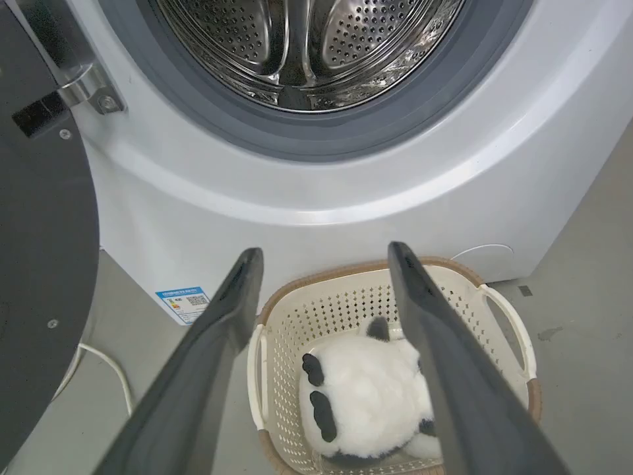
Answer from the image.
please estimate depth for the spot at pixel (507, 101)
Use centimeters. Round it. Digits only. 31
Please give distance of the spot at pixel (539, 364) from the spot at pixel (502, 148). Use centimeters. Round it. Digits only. 35
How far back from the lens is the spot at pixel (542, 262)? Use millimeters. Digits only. 580
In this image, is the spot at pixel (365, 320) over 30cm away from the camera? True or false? true
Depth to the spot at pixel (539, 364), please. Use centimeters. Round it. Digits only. 47
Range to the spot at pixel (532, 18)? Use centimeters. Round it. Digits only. 25
